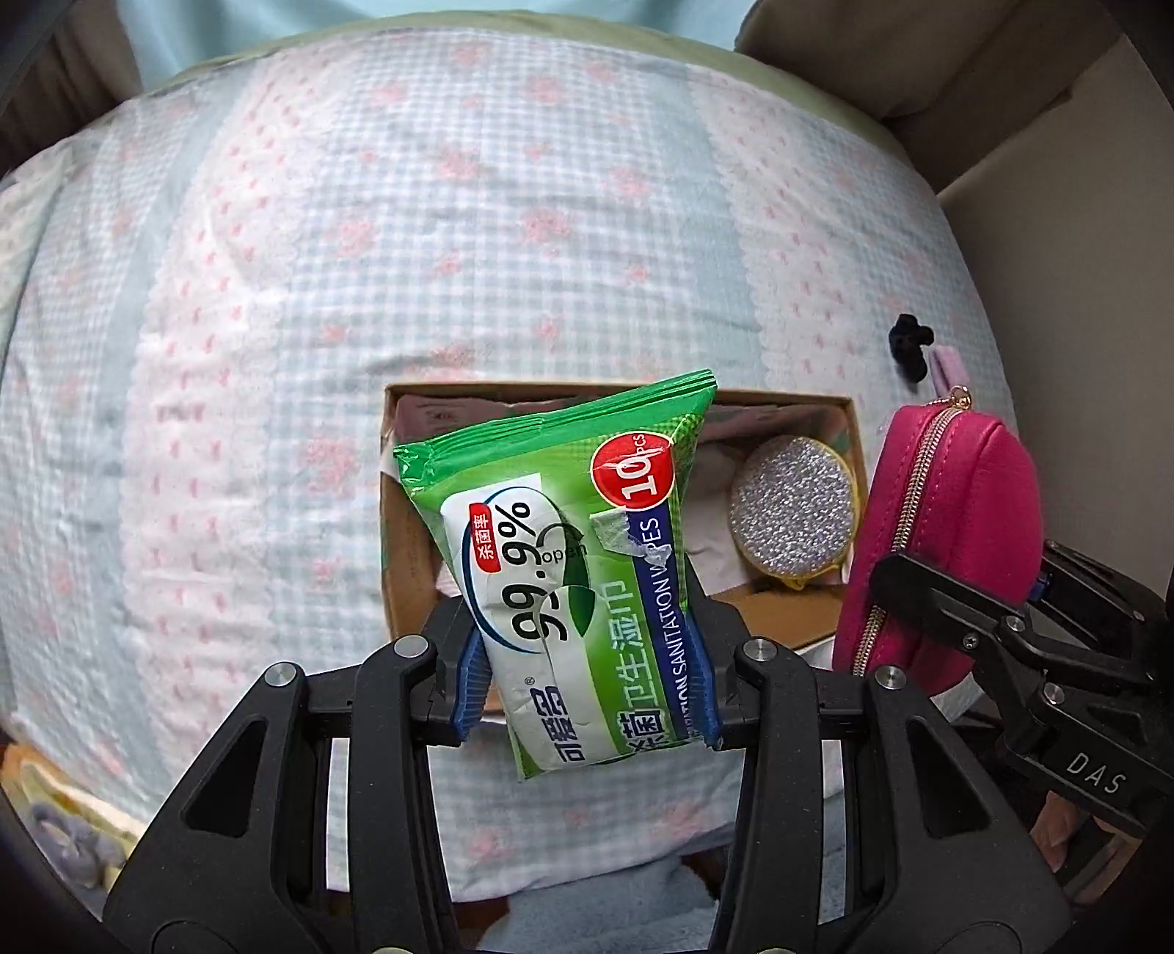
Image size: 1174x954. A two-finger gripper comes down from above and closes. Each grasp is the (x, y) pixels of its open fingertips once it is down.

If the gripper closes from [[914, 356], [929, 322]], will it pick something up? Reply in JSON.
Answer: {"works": false, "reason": "slips"}

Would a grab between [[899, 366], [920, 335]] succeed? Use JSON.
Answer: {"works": true}

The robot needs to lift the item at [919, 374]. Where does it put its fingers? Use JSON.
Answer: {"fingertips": [[886, 338], [927, 357]]}

